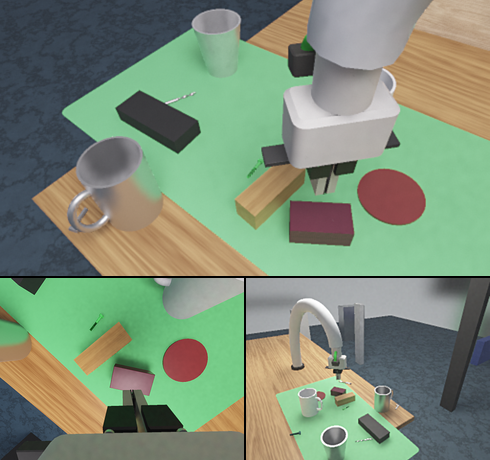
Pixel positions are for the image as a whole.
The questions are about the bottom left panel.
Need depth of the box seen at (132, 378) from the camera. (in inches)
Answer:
around 7.2 inches
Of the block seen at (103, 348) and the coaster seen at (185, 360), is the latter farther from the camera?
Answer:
yes
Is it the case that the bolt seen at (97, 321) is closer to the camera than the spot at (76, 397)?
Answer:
yes
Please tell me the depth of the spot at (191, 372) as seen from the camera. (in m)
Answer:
around 0.211 meters
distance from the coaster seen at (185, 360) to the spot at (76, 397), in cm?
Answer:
around 24.7 centimeters
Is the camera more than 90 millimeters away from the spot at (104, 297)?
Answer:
yes
